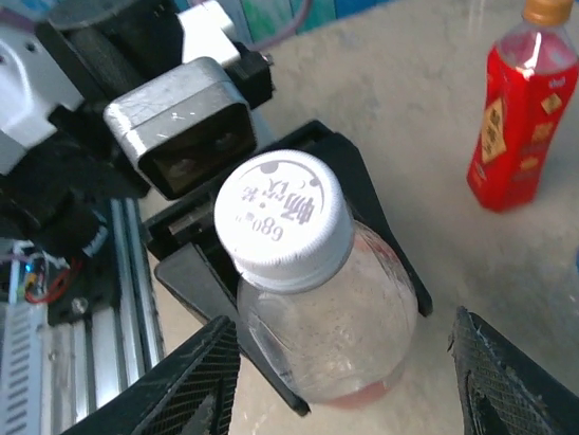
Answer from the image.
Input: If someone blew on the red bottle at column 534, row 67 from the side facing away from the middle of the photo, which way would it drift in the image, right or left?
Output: left
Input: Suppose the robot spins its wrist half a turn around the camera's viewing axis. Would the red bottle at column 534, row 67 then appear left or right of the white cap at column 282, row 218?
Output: left
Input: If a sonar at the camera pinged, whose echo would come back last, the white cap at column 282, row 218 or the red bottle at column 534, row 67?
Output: the red bottle
